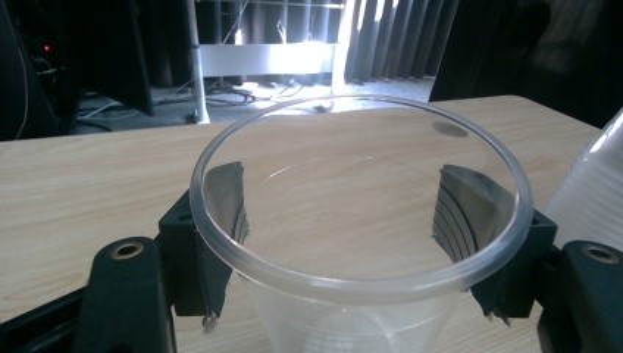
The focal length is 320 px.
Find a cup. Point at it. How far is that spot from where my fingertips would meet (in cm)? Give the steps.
Where the fingertips would meet: at (338, 198), depth ≈ 11.4 cm
Cup: at (328, 171), depth ≈ 13.8 cm
Ahead = object depth − fingertip depth = 13.8 − 11.4 = 2.4 cm
Right of the fingertips ≈ -0.2 cm
Down from the fingertips ≈ -1.0 cm
Distance = √(ahead² + right² + down²) = √(2.4² + (-0.2)² + (-1.0)²) = 2.6 cm
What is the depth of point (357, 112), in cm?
12.1
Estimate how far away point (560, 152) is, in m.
0.410
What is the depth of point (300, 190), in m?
0.140
